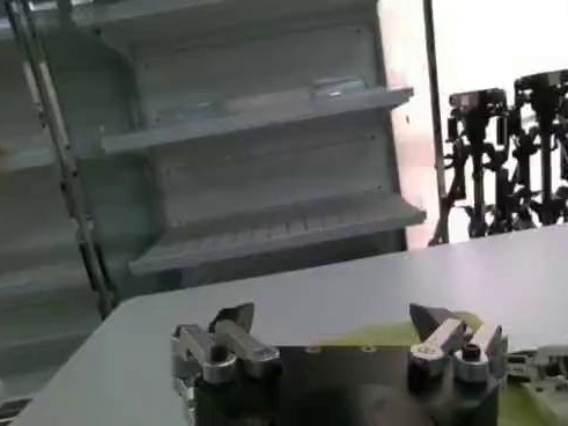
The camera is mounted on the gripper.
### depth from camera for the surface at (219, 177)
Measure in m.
About 1.459 meters from the camera.

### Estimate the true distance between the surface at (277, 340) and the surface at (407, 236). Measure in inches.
~43.7 inches

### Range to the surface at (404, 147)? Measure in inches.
I'd estimate 57.1 inches.

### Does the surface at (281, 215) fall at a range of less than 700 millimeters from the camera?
no

